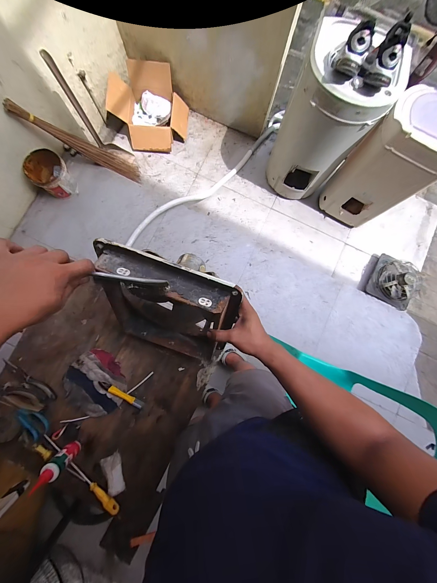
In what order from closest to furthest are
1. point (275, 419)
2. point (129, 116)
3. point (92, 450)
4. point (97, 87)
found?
1. point (275, 419)
2. point (92, 450)
3. point (97, 87)
4. point (129, 116)

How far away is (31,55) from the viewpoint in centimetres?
108.3

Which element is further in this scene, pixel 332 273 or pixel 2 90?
pixel 332 273

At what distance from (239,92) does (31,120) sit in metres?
1.21

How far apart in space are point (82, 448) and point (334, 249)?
6.077 ft

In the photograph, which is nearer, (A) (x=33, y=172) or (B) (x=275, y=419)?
(B) (x=275, y=419)

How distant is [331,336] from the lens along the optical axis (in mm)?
1459

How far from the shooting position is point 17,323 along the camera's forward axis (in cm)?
26.5

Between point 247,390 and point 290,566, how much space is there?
417 mm

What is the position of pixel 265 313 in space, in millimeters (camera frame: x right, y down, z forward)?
(304, 142, 1481)

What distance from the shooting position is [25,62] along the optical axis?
107.7 cm

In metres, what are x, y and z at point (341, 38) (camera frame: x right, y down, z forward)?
(0.543, -1.112, 1.000)

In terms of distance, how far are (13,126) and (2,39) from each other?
317 mm

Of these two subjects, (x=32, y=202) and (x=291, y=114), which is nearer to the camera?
(x=291, y=114)

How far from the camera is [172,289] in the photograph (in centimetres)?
42.3

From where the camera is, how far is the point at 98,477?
651 mm

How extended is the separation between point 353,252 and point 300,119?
40.07 inches

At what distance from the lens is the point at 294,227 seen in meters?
1.75

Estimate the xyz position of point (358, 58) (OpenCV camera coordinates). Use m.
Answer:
(0.527, -0.876, 0.857)

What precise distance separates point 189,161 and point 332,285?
4.517 feet

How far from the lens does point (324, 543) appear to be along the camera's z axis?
190 millimetres

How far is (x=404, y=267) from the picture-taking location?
162.3 centimetres

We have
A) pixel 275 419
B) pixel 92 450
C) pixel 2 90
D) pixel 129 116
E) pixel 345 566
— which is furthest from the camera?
pixel 129 116
